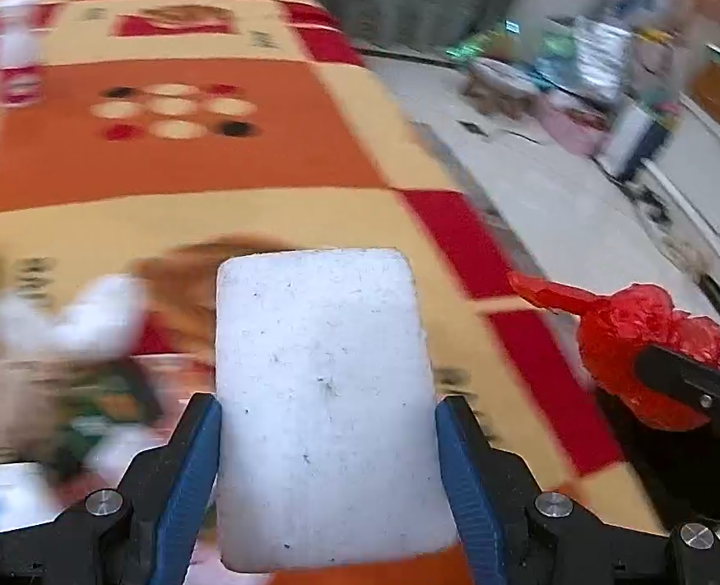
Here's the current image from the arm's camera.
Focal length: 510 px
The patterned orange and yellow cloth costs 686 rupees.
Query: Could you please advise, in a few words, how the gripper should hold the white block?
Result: Gently, by its opposite sides.
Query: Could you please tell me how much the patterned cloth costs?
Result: The patterned cloth costs 686 rupees.
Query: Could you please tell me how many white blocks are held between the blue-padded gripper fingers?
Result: There is one white block held in the gripper.
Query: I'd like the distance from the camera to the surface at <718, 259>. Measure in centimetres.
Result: 140.0 cm.
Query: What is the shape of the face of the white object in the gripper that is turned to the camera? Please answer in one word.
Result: Rectangular
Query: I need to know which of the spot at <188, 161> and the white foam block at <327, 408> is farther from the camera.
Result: The spot at <188, 161>.
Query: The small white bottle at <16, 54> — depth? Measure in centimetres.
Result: 34.6 cm.
